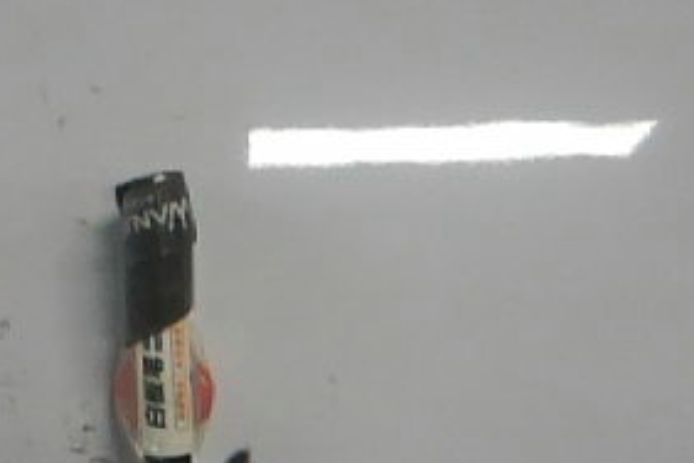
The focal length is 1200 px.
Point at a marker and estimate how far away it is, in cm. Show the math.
Location: (163, 387)
Edges: (116, 375), (210, 375)
Size in pixels = 210 − 116 = 94 px
Physical size ≈ 2.8 cm
Distance = focal length × physical size ÷ size in pixels = 1200 × 2.8 ÷ 94 = 35.7 cm
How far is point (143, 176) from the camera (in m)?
0.358
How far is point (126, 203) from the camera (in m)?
0.333
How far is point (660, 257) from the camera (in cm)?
36.5
